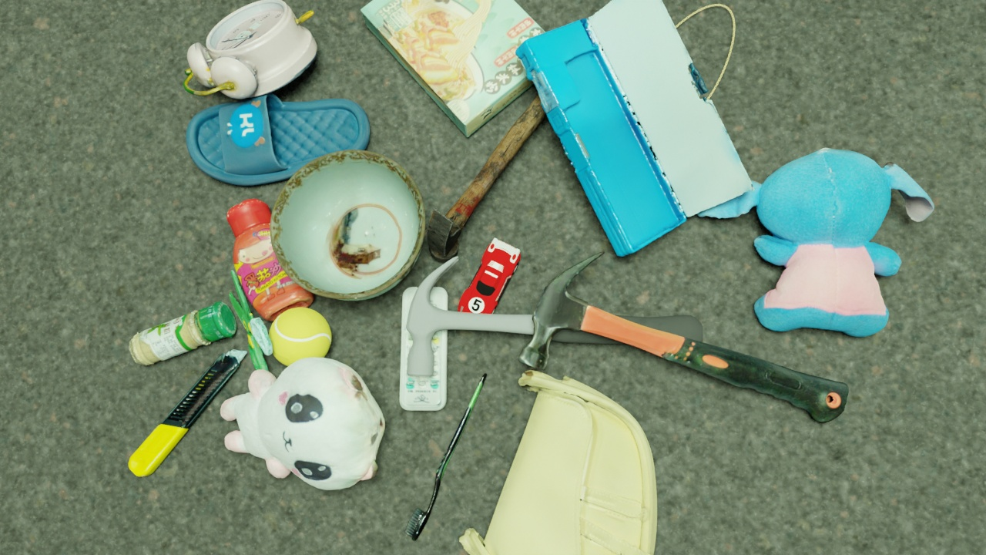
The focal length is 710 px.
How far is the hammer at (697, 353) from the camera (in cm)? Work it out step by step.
Edge pixels: (533, 328), (847, 386)
Actual size parallel to the image plane ≈ 32.5 cm
Size in pixels = √((847 - 533)² + (386 - 328)²) = 319 px
Distance = focal length × actual size / size in pixels = 710 × 32.5 / 319 = 72.3 cm
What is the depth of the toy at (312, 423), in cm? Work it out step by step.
Edge pixels: (221, 416), (384, 416)
Actual size parallel to the image plane ≈ 16.7 cm
Size in pixels = 384 - 221 = 163 px
Distance = focal length × actual size / size in pixels = 710 × 16.7 / 163 = 72.7 cm
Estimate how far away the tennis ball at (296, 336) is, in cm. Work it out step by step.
Edge pixels: (269, 336), (332, 336)
Actual size parallel to the image plane ≈ 6.8 cm
Size in pixels = 332 - 269 = 63 px
Distance = focal length × actual size / size in pixels = 710 × 6.8 / 63 = 76.6 cm
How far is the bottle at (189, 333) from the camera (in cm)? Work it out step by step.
Edge pixels: (131, 354), (234, 316)
Actual size parallel to the image plane ≈ 12.2 cm
Size in pixels = √((234 - 131)² + (354 - 316)²) = 110 px
Distance = focal length × actual size / size in pixels = 710 × 12.2 / 110 = 78.7 cm
